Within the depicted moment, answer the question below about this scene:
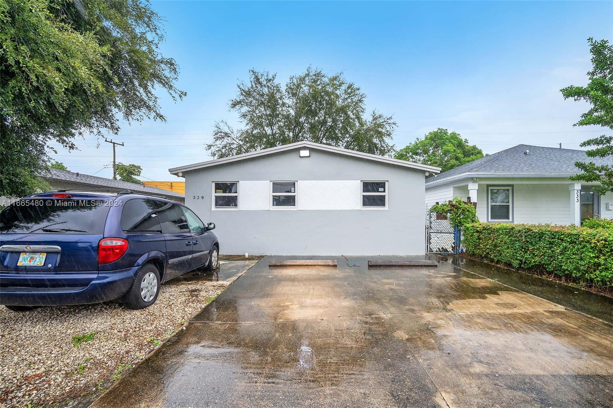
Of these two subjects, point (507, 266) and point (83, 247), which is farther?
point (507, 266)

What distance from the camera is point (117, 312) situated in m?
3.55

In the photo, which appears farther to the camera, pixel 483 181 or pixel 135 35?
pixel 483 181

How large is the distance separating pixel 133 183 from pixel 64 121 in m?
25.2

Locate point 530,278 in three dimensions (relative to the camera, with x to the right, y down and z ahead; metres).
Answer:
(5.12, 1.70, 5.97)

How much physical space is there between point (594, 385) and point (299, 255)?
7201mm

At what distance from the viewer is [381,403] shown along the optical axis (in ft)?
6.33

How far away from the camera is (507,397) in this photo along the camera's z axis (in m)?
2.00

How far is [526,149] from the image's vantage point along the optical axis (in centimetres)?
1296

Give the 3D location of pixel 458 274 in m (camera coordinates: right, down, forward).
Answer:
(3.67, 1.71, 6.31)

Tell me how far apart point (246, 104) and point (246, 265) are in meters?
16.7

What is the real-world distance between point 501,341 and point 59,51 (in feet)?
26.0

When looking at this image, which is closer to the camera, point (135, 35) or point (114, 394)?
point (114, 394)

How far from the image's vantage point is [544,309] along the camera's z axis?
13.0 ft

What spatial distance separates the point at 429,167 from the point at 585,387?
726cm

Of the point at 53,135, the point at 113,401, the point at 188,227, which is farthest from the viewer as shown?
the point at 53,135

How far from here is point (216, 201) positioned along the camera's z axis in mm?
9062

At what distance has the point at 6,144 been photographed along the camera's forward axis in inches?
209

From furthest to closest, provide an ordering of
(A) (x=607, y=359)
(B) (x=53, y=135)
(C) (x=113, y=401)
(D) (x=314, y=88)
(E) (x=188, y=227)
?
(D) (x=314, y=88) > (B) (x=53, y=135) > (E) (x=188, y=227) > (A) (x=607, y=359) > (C) (x=113, y=401)

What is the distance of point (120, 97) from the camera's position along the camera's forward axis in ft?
26.6

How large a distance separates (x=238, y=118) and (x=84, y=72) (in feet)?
53.5

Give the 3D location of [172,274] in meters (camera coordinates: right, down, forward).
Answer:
(-2.25, 1.19, 4.39)

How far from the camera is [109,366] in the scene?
239cm
